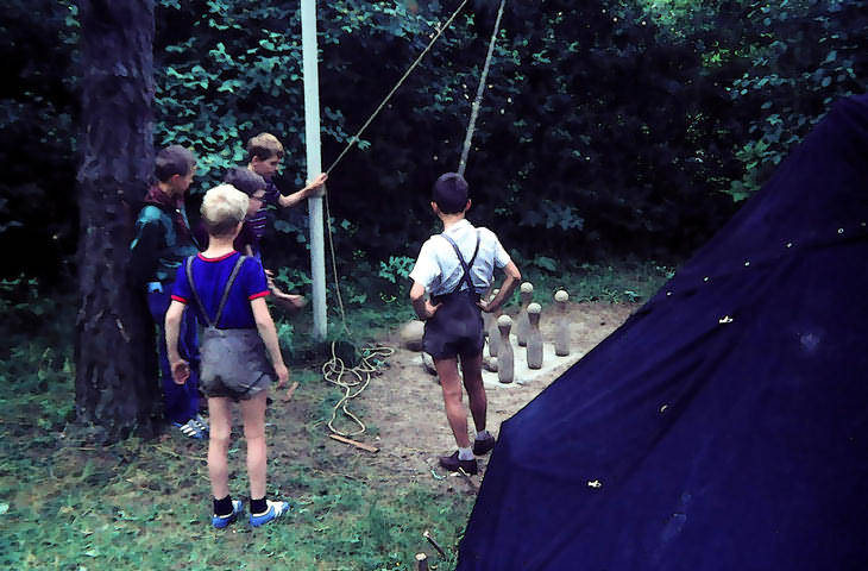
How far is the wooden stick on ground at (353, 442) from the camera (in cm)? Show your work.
Opposite edges: (328, 436), (378, 451)
Physical span ≈ 36.3 cm
Span in the image = √((378 - 328)² + (451 - 436)²) = 52 px
Focal length ≈ 720 px
Distance from the camera = focal length · physical span / span in the image = 720 · 36.3 / 52 = 502.6 cm
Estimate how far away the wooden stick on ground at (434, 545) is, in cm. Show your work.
Opposite edges: (424, 531), (446, 560)
Physical span ≈ 18.1 cm
Span in the image = √((446 - 424)² + (560 - 531)²) = 36 px
Distance from the camera = focal length · physical span / span in the image = 720 · 18.1 / 36 = 362.0 cm
